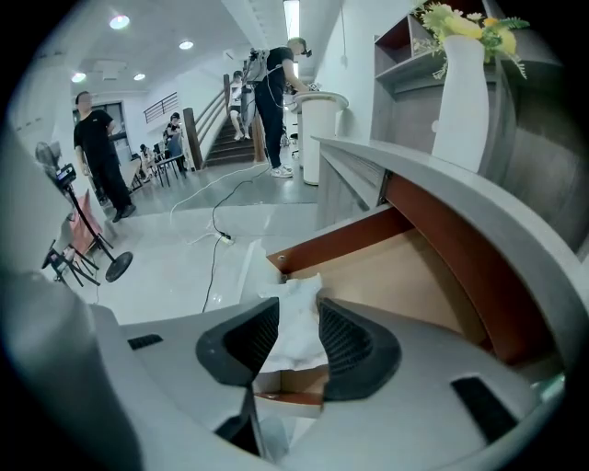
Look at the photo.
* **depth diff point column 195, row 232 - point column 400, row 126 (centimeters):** 65
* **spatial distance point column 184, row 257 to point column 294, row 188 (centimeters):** 111
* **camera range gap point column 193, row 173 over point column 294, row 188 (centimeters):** 104
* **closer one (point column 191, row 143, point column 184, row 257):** point column 184, row 257
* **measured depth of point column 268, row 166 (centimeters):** 200
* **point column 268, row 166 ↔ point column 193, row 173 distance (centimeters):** 163
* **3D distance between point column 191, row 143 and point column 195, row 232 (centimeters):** 237
